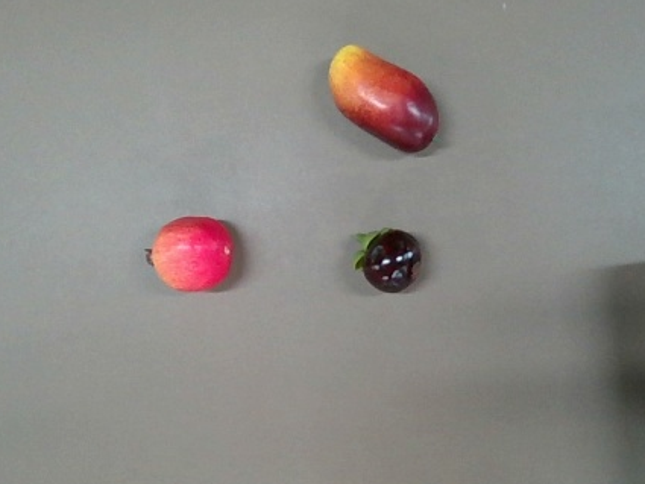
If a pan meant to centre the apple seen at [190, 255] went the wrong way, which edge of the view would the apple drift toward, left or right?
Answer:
Left
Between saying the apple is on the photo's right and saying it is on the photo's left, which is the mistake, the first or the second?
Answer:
The first
